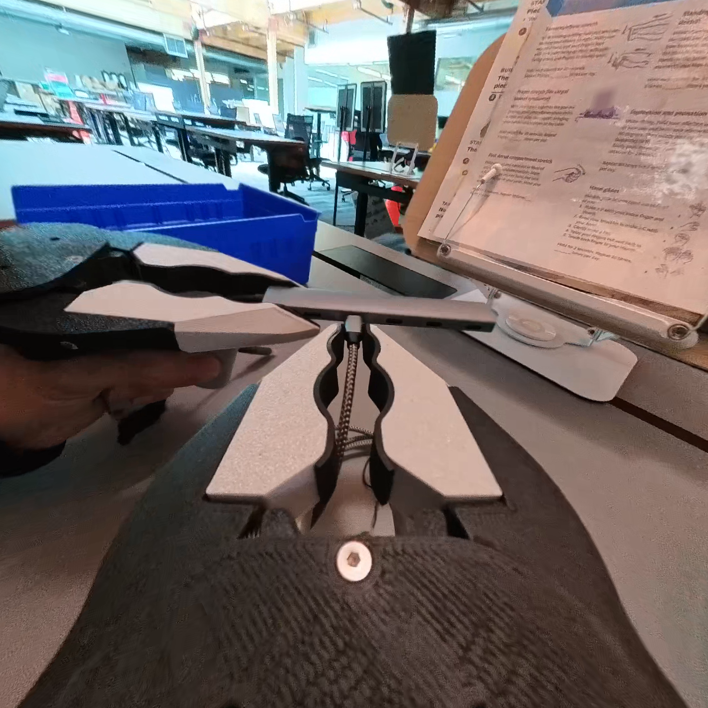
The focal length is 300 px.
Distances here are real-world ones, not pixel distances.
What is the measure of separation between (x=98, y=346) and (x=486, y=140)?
14.49 inches

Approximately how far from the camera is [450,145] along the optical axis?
32.3 cm

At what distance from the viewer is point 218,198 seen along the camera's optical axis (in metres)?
0.485

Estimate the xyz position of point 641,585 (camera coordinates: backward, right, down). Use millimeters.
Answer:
(-175, 169, 136)

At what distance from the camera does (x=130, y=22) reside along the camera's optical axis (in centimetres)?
479.5

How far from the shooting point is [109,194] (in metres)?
0.394

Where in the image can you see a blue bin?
(172, 218)

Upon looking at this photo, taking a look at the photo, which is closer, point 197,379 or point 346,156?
point 197,379

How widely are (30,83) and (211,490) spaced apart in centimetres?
749.8

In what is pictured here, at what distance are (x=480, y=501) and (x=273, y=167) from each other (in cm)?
380.9

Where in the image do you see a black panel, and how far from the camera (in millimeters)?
(383, 272), 522 millimeters

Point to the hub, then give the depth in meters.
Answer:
(402, 306), 0.154 meters

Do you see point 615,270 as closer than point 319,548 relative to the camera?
No

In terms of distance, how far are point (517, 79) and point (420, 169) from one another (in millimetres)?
2130

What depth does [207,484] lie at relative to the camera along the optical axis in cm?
6.5

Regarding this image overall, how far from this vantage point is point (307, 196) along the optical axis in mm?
4607

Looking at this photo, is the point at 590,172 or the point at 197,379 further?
the point at 590,172

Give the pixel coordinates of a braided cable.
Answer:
(346,391)

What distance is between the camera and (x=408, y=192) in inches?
69.82

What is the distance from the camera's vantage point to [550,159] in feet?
0.888

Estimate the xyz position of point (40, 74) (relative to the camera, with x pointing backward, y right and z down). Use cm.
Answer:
(-447.3, -472.8, -421.2)
